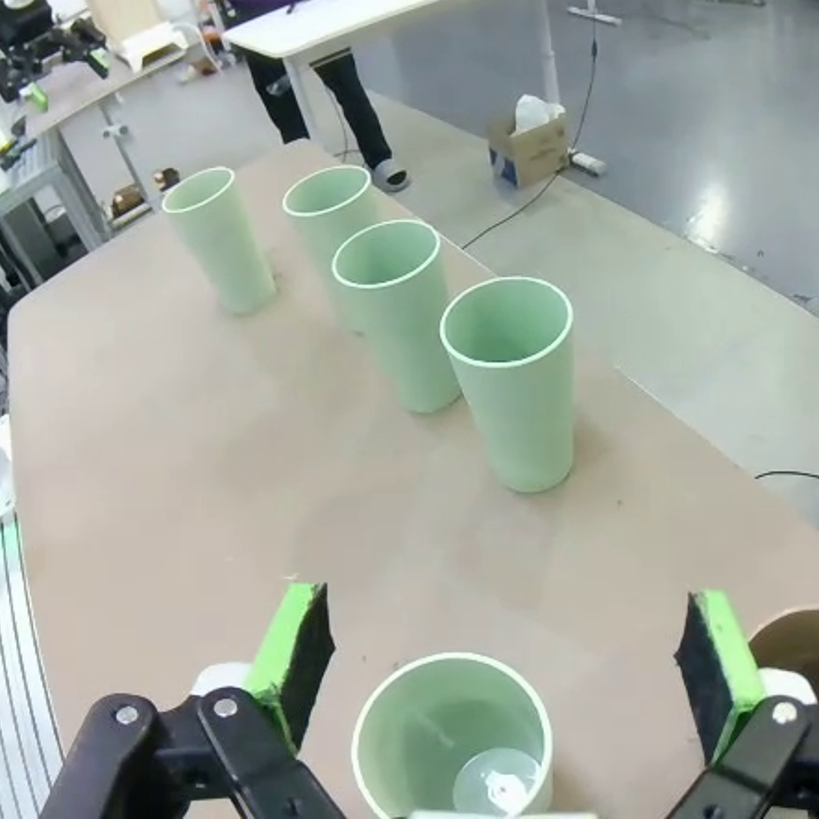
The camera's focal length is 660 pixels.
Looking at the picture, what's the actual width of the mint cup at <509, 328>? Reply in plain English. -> Something like 2.9in.
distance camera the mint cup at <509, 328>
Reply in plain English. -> Close to 19.0in.
